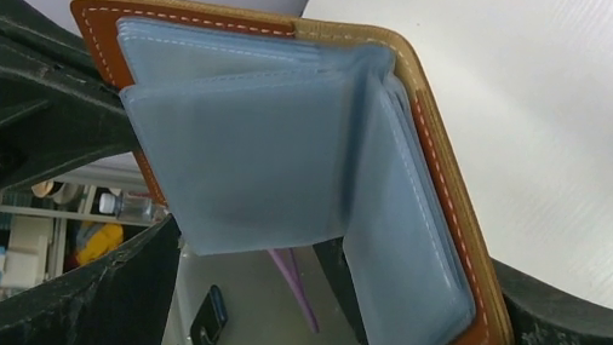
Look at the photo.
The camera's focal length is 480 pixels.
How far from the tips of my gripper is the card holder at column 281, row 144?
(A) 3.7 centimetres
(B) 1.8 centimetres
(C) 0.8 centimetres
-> A
